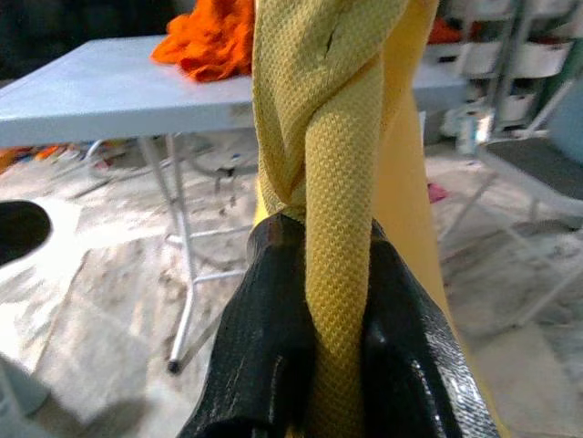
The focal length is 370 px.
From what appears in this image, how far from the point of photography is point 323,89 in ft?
0.201

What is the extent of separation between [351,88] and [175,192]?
1.007m

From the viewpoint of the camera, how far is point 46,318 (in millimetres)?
1120

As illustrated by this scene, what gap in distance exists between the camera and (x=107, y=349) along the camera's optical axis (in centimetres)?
103.0

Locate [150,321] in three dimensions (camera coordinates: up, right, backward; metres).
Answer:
(-0.320, -0.419, -1.104)

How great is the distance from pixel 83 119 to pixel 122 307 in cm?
81.2

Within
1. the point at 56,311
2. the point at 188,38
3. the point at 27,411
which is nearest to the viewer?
the point at 188,38

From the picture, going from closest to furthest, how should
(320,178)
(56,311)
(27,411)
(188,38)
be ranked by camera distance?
(320,178) → (188,38) → (27,411) → (56,311)

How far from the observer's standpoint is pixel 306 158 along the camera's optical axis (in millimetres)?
65

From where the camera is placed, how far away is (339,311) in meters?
0.057

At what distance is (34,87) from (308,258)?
0.730 metres

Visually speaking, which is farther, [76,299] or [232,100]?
[76,299]

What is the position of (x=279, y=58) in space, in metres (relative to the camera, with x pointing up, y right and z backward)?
(0.027, -0.002, -0.065)

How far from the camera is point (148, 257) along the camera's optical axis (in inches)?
52.54

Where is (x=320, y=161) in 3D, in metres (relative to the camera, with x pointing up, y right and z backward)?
(0.009, 0.005, -0.061)

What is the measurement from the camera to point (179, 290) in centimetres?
120.5

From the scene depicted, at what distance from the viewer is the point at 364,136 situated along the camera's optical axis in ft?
0.198

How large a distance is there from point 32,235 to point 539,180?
42.88 inches

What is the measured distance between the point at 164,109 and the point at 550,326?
113.9 centimetres

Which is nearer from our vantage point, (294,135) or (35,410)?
(294,135)

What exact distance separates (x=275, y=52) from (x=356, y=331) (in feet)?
0.161

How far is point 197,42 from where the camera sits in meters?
0.648

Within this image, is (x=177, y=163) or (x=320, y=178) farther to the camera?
(x=177, y=163)
